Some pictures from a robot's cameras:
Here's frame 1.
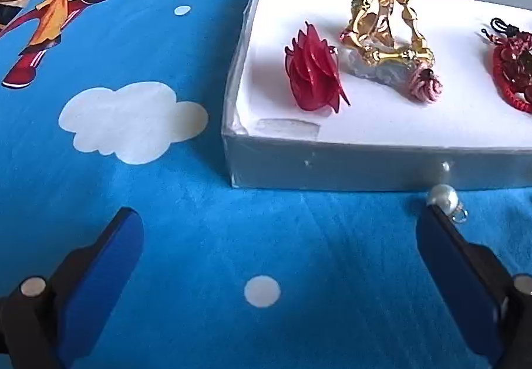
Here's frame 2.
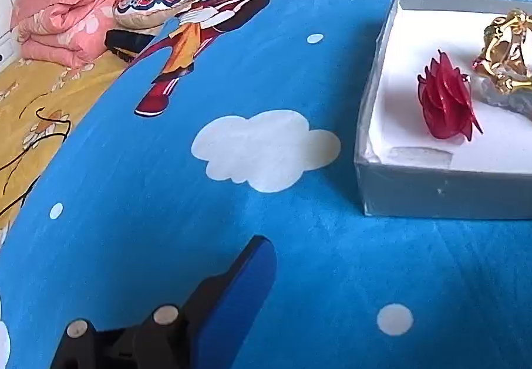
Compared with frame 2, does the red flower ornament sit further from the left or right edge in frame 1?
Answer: right
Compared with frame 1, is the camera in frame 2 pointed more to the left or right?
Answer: left
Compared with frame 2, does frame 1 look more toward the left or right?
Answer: right
